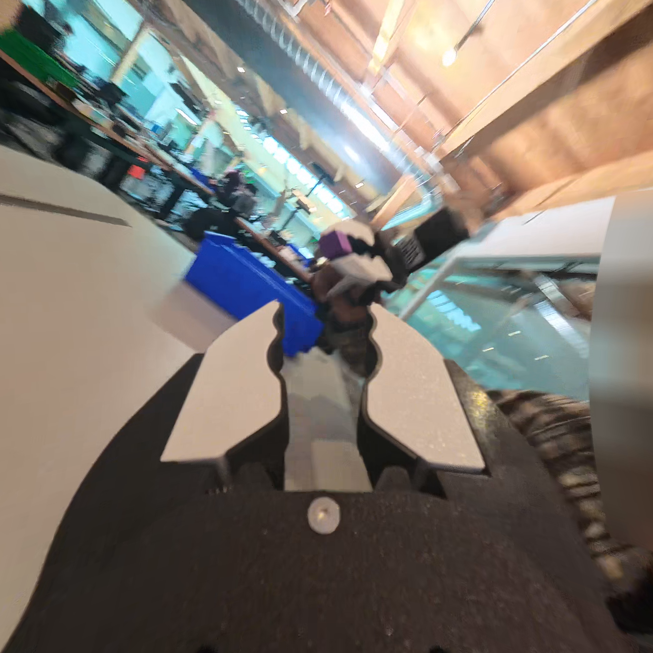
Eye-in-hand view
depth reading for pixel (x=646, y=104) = 2085 millimetres
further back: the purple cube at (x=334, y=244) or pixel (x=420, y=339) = The purple cube at (x=334, y=244)
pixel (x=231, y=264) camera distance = 513 millimetres
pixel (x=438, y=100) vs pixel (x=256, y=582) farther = Pixel (x=438, y=100)
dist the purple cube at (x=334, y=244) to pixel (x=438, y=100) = 4364 millimetres
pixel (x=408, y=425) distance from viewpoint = 70 millimetres
